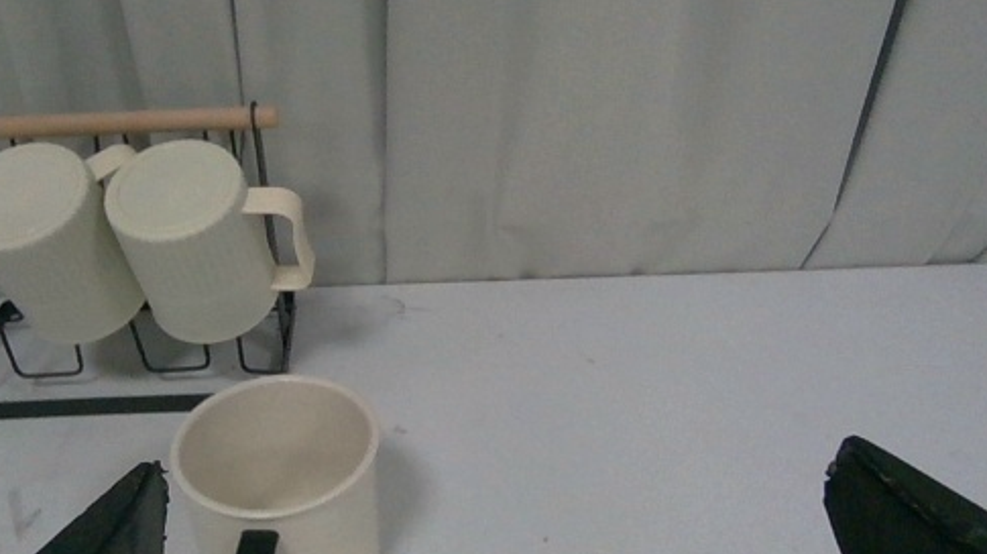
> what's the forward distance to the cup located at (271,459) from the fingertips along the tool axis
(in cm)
around 25.0 cm
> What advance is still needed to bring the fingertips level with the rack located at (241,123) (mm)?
around 393 mm
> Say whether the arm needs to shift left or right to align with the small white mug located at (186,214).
left
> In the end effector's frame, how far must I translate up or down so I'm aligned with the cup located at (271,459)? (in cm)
down by 22.6 cm
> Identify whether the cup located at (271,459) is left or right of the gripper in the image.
left
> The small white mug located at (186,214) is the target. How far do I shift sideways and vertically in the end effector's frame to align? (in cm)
left by 12.0 cm, then down by 11.1 cm
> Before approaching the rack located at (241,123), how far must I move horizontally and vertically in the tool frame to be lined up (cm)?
left by 10.3 cm, then down by 9.0 cm
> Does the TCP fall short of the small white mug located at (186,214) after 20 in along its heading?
no
